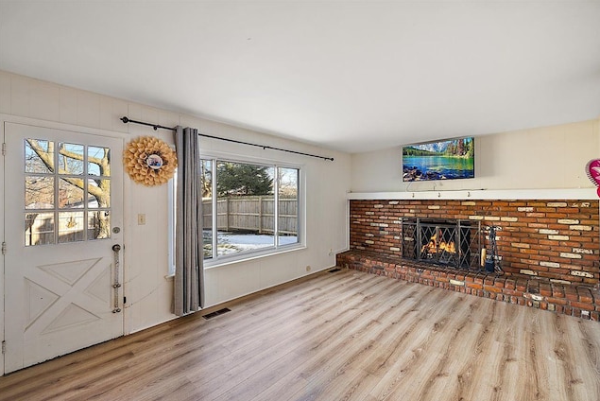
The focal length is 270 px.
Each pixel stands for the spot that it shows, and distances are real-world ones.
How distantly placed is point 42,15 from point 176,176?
1.74 metres

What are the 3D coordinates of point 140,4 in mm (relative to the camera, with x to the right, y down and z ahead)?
(-827, -1014, 1415)

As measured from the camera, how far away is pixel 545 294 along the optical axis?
3.33 m

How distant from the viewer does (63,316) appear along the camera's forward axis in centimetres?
239

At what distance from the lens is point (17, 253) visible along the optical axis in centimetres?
219

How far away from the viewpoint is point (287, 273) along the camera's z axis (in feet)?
14.7

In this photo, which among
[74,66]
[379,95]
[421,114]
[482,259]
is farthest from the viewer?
[482,259]

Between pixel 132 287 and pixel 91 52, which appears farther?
pixel 132 287

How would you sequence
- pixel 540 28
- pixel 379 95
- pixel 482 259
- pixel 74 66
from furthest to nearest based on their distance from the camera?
pixel 482 259, pixel 379 95, pixel 74 66, pixel 540 28

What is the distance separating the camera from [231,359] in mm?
2315

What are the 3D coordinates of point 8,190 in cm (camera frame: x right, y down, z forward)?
(-229, -8, 215)

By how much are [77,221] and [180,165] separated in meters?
1.06

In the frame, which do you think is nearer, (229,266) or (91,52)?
(91,52)

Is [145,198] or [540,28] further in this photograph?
[145,198]

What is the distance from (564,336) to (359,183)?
12.3ft

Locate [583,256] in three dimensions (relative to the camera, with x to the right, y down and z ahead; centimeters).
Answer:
(365, 72, 353)

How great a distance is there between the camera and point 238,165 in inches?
153

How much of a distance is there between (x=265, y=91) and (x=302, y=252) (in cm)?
295

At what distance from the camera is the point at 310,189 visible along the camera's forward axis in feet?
16.1

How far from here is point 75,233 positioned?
8.10ft

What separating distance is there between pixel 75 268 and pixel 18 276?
357 mm

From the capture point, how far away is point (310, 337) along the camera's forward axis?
2678 millimetres

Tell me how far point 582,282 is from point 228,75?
4.88 metres
